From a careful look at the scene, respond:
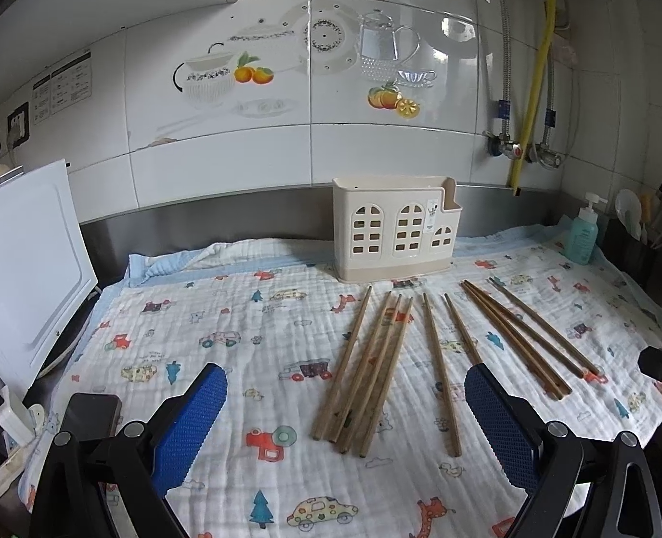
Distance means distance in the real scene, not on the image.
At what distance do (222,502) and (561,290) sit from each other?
0.555 m

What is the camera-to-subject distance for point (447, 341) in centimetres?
32.2

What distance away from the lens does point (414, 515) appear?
0.509 ft

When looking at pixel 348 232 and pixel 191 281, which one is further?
pixel 191 281

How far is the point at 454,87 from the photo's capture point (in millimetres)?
462

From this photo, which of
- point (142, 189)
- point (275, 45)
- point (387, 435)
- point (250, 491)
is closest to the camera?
point (250, 491)

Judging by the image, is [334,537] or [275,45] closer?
[334,537]

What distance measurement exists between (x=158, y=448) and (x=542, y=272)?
589 mm

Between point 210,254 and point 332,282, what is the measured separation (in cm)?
22.0

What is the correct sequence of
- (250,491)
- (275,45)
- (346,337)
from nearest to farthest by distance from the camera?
(250,491)
(346,337)
(275,45)

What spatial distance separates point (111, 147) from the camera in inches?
15.67

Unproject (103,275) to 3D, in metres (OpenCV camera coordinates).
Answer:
(-0.467, 0.007, 0.477)

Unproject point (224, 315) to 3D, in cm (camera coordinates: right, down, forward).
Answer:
(-14.1, 6.0, 37.2)

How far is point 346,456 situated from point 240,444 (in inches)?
3.59

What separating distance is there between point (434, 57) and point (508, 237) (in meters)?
0.421

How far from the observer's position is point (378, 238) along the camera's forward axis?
409 mm

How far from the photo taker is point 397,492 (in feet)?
0.570

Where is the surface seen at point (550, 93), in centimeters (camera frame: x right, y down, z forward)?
(48.1, -40.4, 43.9)

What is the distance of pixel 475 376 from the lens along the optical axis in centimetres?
9.7

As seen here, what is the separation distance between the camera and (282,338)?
1.094ft

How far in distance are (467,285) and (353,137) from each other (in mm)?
316

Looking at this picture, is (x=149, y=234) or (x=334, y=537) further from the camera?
(x=149, y=234)

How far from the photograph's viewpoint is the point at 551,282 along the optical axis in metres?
0.423
